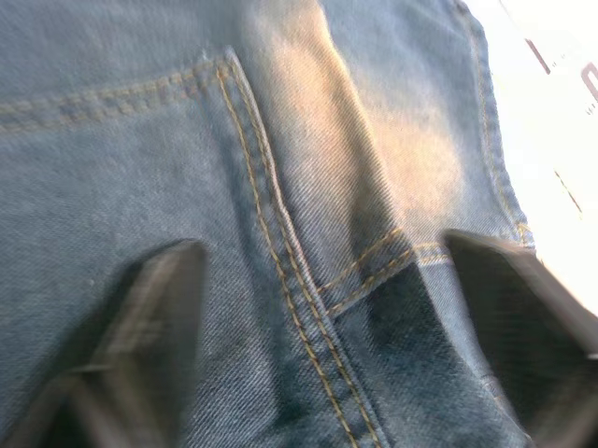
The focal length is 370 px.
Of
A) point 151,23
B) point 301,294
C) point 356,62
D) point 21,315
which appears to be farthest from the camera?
point 356,62

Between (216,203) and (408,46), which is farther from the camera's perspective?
(408,46)

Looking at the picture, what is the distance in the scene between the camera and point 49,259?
88 mm

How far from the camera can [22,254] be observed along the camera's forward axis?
3.41 inches

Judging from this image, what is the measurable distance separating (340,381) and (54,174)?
9.6cm

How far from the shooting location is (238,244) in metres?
0.108

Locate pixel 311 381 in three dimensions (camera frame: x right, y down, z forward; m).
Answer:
(0.004, 0.043, 0.099)

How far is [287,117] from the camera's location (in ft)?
0.410

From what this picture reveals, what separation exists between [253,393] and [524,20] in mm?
337

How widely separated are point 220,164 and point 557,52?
32.1cm

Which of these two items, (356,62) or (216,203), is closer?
(216,203)

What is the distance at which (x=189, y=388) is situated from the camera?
0.079m

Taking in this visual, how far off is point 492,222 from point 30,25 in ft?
0.765

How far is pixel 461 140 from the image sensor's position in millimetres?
232

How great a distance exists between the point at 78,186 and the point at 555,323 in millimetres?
115

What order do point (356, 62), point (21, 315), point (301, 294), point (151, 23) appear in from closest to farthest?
point (21, 315) < point (301, 294) < point (151, 23) < point (356, 62)

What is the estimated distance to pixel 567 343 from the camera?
0.199ft

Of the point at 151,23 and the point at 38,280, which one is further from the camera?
the point at 151,23

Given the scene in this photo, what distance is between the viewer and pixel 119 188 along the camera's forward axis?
0.343ft

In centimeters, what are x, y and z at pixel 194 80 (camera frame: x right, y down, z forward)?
(-3.6, -4.9, 12.8)

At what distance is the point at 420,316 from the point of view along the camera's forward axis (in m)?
0.101

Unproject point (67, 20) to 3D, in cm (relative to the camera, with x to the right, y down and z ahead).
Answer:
(-7.3, -6.4, 11.5)

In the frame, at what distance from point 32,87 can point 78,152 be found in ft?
0.073
